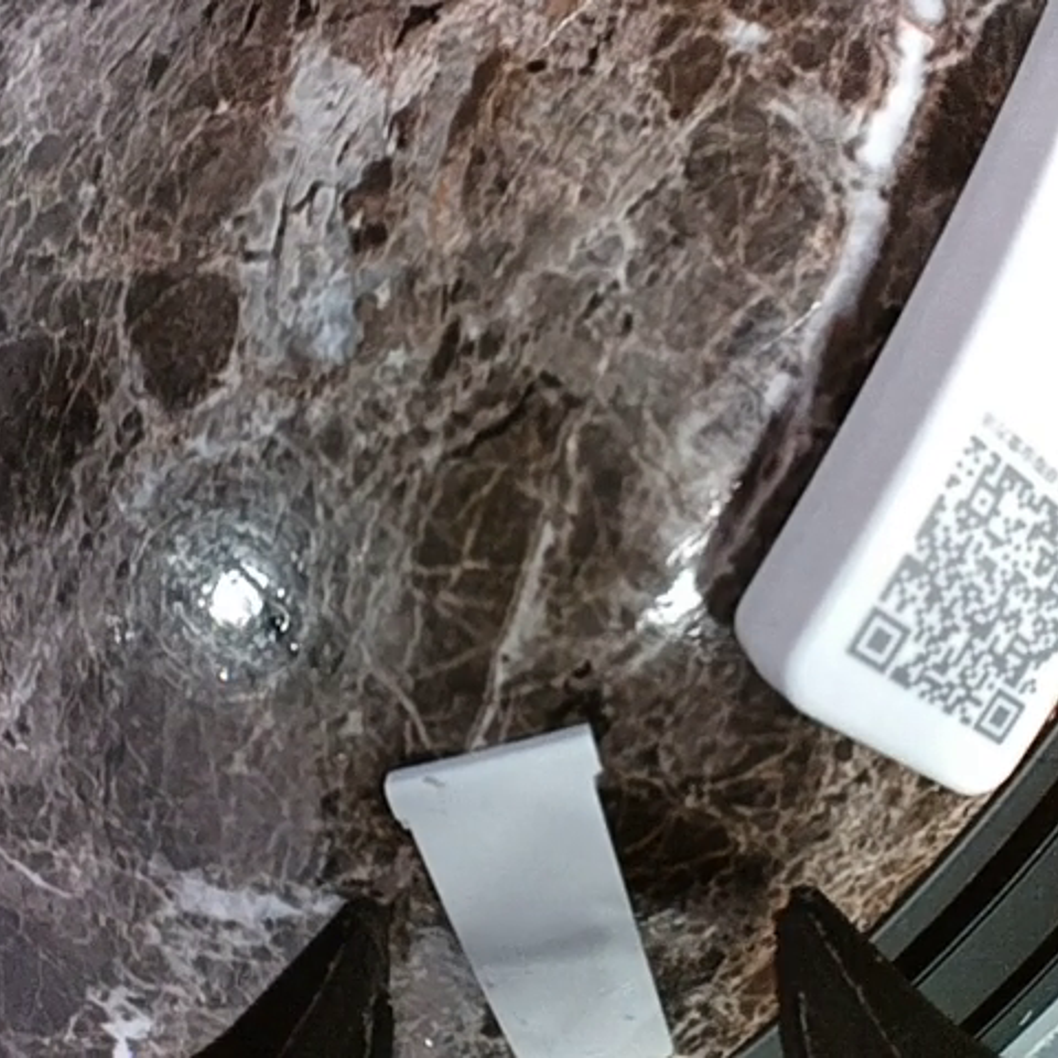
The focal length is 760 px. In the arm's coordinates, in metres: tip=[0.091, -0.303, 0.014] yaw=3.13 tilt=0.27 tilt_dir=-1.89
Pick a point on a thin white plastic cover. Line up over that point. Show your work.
Thin white plastic cover: pixel (505, 821)
Where the gripper would land: (584, 923)
Error right in the picture ~ -0.009 m
Error up in the picture ~ 0.018 m
Picture right, in the arm's axes = (cos(yaw), sin(yaw)) = (cos(3.13), sin(3.13)) = (-1.000, 0.012)
Picture up, in the arm's axes = (-sin(yaw), cos(yaw)) = (-0.012, -1.000)
Move = error right * picture right + error up * picture up = -0.009 * (-1.000, 0.012) + 0.018 * (-0.012, -1.000) = (0.009, -0.018) m
Target = tip + move = (0.091, -0.303) + (0.009, -0.018) = (0.100, -0.321) m
Length of the move = sqrt(0.009**2 + (-0.018)**2) = 0.02012 m
Lined up before moving (within 0.02 m)? 0.02012 >= 0.02, so no
